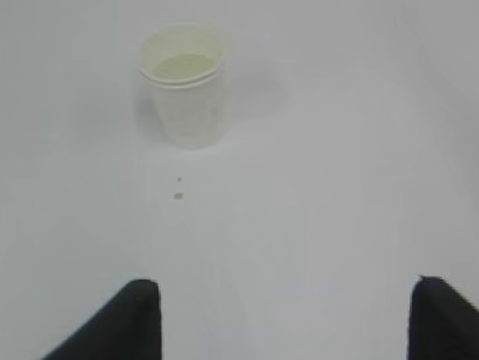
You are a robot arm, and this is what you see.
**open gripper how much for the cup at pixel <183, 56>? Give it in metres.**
about 0.06m

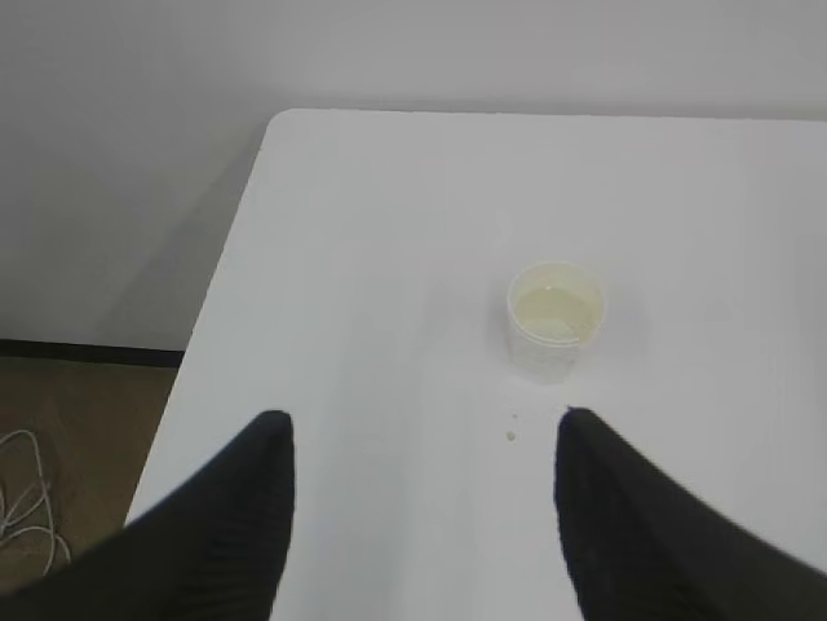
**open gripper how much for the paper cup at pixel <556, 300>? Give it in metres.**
about 0.07m

